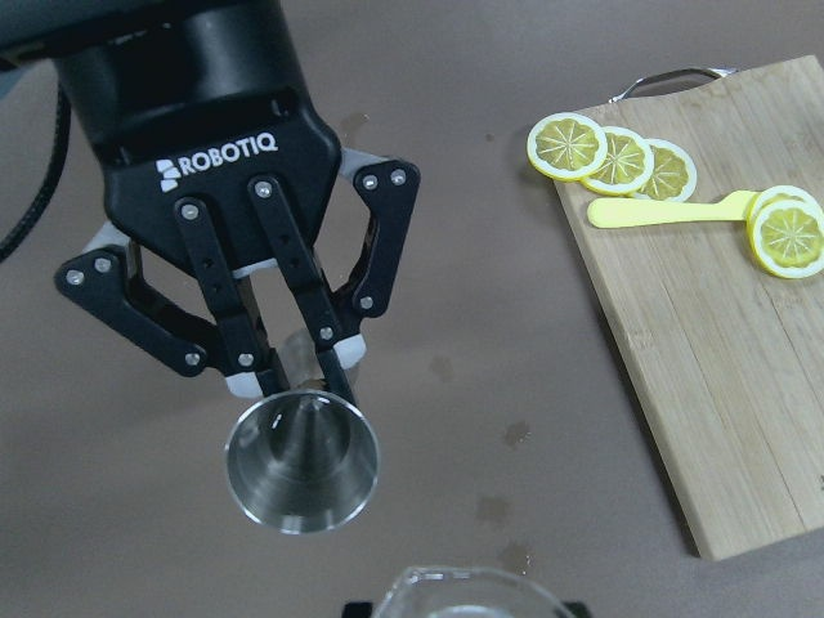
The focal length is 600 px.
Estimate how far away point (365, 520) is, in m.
0.39
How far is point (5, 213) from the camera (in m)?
0.45
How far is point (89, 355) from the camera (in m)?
0.42
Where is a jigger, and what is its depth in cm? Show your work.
Position in the image: (301, 449)
Edge pixels: (228, 470), (378, 451)
Size in pixels = √((378 - 228)² + (470 - 451)²) = 151 px
True size ≈ 4.7 cm
Distance from the camera = focal length × true size / size in pixels = 600 × 4.7 / 151 = 18.7 cm
